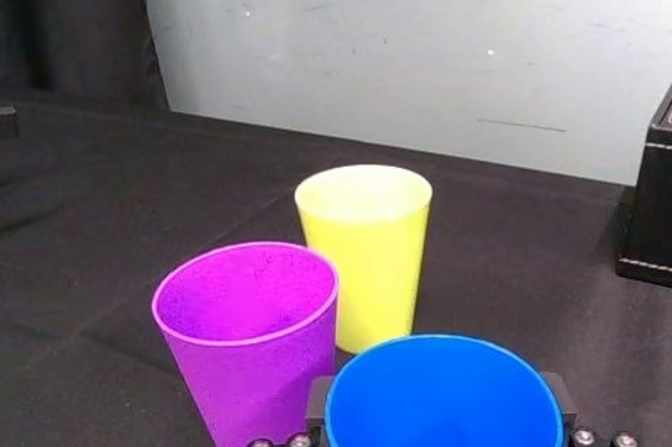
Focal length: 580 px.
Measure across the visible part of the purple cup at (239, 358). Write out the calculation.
Real span ≈ 5.8 cm
Endpoints: (185, 385), (333, 314)
Span in pixels = √((333 − 185)² + (385 − 314)²) = 164 px
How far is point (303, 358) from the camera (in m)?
0.190
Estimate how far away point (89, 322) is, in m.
0.319
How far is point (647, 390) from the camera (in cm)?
26.8
